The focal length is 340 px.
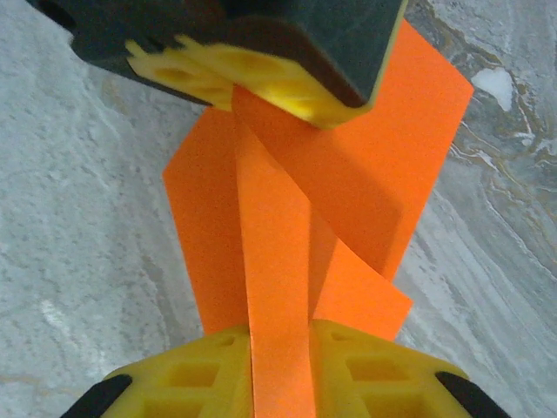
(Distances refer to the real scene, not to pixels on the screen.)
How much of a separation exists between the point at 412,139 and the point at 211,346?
0.110 m

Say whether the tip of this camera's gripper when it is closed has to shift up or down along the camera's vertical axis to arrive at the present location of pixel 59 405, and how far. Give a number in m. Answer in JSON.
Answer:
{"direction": "down", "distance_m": 0.030}

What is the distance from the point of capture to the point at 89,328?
117 mm

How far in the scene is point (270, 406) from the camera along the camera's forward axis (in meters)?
0.088

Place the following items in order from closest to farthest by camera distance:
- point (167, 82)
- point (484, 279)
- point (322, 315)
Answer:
1. point (167, 82)
2. point (322, 315)
3. point (484, 279)

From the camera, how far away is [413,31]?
14.8 cm

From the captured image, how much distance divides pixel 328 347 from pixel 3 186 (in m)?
0.130

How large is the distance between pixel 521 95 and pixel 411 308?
0.111 metres

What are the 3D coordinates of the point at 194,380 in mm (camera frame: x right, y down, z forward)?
(-18, 37, 73)

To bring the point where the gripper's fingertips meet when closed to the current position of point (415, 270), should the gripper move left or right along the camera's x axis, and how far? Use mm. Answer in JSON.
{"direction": "right", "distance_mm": 52}

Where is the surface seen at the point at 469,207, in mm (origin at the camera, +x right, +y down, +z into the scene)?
(79, -1, 140)

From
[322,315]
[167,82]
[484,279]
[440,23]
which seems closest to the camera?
[167,82]

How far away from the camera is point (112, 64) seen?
6.6 cm

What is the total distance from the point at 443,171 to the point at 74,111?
0.152 m

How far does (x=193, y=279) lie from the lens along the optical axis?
0.405 feet

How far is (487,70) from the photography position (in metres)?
0.155

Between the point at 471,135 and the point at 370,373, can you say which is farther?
the point at 471,135

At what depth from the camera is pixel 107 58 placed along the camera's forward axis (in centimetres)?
6.4

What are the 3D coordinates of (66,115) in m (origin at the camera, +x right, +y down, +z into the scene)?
(-0.084, -0.037, 0.133)

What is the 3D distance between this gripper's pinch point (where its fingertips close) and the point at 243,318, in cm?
2.6

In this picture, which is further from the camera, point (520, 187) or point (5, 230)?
point (520, 187)

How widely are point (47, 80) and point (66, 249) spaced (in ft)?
0.228

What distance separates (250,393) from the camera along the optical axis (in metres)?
0.085

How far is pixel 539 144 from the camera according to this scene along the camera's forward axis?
0.490 ft

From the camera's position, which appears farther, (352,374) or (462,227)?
(462,227)

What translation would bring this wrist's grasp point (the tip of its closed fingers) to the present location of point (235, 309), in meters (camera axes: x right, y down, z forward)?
(-0.016, -0.001, 0.024)

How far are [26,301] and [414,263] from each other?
14.3 cm
